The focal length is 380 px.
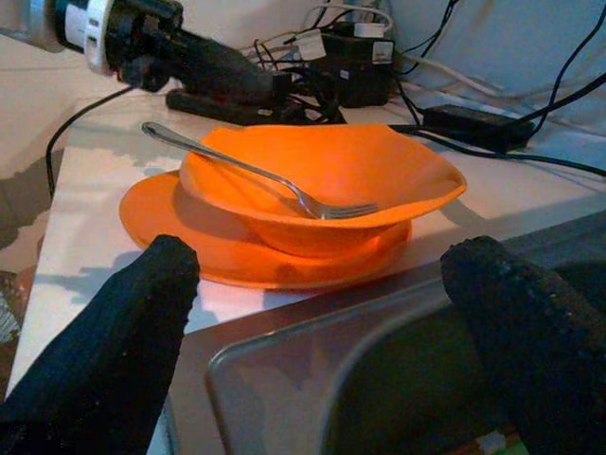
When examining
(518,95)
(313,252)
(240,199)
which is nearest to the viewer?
(313,252)

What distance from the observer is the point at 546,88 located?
453 millimetres

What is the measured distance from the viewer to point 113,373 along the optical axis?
2.38 inches

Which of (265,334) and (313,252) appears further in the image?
(313,252)

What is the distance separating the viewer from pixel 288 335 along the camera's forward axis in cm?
20.6

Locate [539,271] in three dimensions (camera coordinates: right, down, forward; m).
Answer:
(0.048, 0.011, 0.075)

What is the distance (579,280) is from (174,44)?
342 mm

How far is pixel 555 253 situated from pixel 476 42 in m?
0.378

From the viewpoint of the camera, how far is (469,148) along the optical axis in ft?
1.612

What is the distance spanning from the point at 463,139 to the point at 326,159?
263mm

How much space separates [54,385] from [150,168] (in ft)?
1.288

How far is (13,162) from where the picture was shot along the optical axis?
26.93 inches

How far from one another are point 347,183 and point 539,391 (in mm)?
268

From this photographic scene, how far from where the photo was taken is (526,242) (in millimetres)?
298

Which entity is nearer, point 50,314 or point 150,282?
point 150,282

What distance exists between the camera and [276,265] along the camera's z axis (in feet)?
0.826

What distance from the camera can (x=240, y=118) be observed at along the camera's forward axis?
0.571 m

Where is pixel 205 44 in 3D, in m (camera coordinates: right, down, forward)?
(-0.066, -0.120, 0.266)

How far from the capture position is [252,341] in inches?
7.88

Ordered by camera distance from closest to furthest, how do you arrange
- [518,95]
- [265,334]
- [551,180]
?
[265,334]
[551,180]
[518,95]

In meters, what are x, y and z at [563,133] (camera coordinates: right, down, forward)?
(0.314, -0.097, 0.445)

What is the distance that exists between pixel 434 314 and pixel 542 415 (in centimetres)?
17.2

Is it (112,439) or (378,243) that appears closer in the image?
(112,439)
